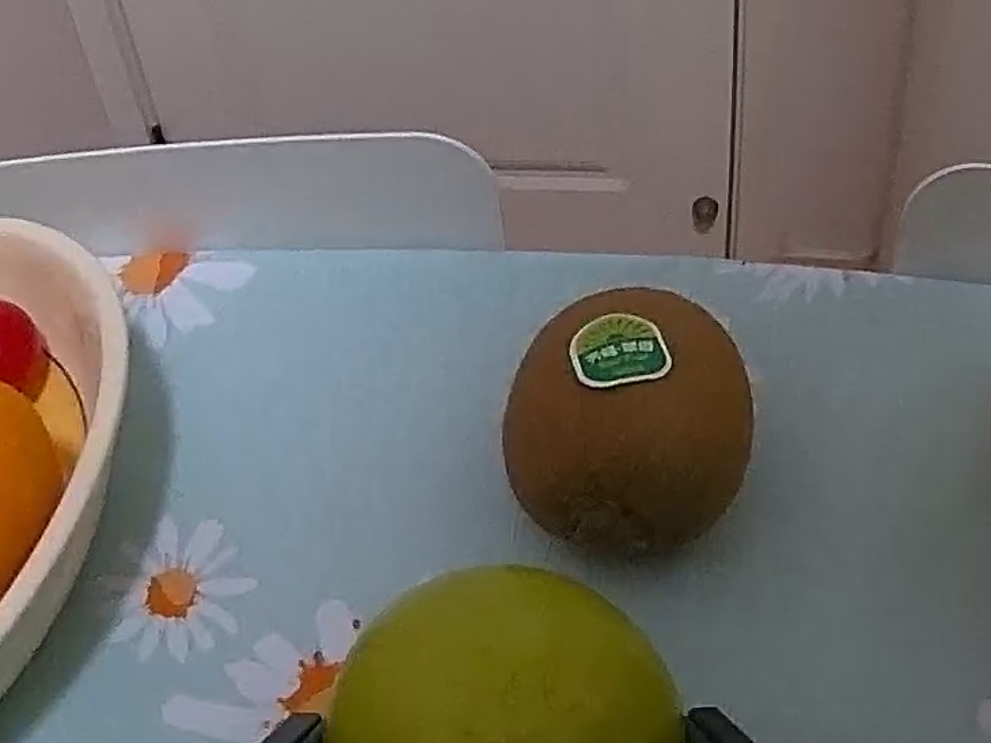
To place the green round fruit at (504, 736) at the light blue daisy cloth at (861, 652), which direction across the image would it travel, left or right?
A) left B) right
B) right
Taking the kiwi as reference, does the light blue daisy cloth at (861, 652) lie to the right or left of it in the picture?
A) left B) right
B) right
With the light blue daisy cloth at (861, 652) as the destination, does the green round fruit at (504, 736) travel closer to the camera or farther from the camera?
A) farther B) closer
A) farther
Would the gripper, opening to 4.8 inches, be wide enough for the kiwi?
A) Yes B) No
A) Yes
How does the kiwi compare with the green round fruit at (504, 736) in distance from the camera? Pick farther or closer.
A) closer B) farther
B) farther
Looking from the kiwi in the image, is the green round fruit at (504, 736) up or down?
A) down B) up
A) down
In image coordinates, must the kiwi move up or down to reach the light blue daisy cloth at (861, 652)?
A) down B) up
A) down
